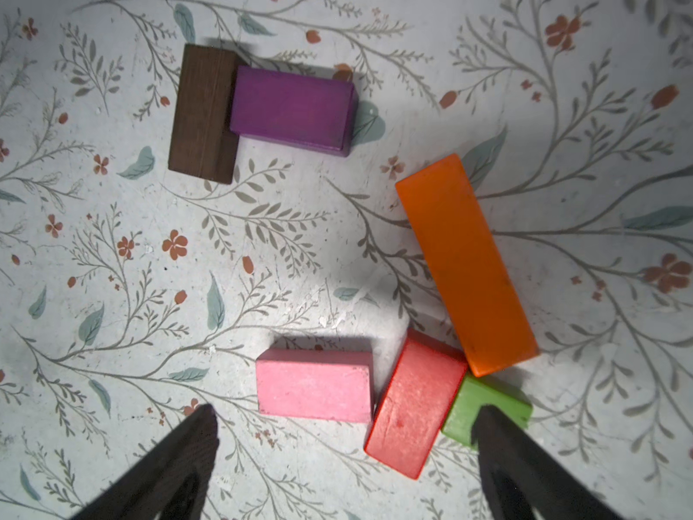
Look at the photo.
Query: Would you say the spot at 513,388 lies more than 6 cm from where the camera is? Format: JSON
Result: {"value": true}
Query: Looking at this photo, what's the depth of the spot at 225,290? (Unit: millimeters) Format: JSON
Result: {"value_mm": 170}
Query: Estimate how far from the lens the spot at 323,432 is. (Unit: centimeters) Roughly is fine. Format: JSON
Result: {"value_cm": 17}
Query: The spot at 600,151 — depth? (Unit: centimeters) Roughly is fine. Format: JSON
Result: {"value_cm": 12}
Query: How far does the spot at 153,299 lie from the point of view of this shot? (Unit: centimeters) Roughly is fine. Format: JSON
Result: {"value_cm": 18}
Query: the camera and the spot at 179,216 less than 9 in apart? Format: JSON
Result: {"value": true}
